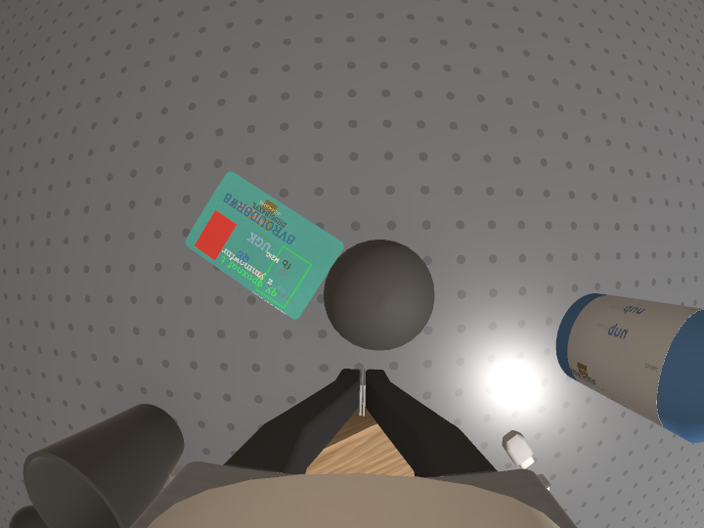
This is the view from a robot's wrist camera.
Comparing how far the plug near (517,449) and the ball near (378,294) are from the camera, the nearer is the ball.
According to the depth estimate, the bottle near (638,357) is 14 centimeters from the camera.
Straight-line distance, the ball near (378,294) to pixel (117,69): 25 centimeters.
